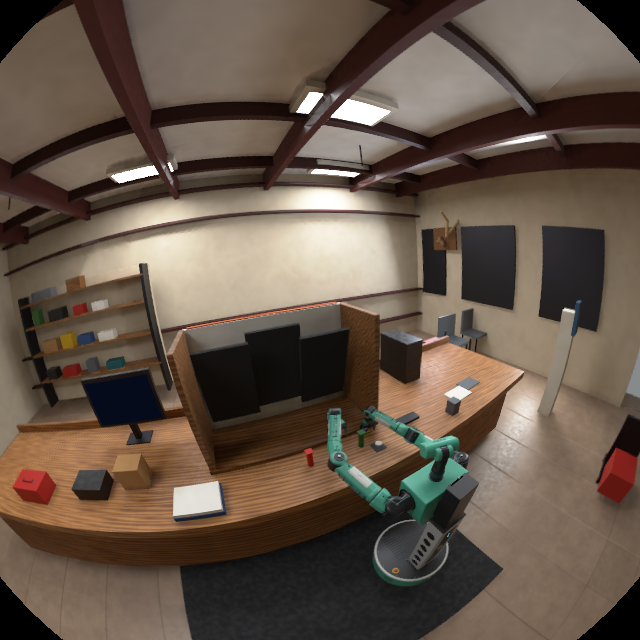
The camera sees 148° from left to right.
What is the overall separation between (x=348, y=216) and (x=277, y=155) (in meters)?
2.43

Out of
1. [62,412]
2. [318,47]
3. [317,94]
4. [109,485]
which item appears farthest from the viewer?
[62,412]

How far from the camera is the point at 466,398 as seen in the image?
6.535 feet

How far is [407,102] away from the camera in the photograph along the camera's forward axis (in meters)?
1.93

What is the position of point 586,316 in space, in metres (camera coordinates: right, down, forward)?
(4.508, -0.059, 2.425)

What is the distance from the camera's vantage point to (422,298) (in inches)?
255.68

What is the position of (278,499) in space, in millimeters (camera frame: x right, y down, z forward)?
(-252, 1089, 1213)

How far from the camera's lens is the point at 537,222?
120.25 inches

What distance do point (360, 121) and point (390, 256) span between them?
157.58 inches

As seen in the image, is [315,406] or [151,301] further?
[151,301]

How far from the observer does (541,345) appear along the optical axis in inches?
134.64

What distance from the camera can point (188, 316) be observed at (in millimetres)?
4406

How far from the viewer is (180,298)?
4.27 m

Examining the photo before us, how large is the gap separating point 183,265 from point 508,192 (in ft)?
21.49

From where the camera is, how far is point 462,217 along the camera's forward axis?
4.68 m

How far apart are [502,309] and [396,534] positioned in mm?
4729

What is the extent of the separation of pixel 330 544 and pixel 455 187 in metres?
6.64

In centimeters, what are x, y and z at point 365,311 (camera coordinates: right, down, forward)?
(32.0, -6.0, 171.8)

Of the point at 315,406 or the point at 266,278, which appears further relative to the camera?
the point at 266,278

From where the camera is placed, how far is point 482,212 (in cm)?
415.3

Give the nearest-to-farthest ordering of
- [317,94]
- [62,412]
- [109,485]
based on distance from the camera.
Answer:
1. [109,485]
2. [317,94]
3. [62,412]

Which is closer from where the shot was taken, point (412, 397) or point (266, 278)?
point (412, 397)

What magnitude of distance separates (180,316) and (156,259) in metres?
1.23
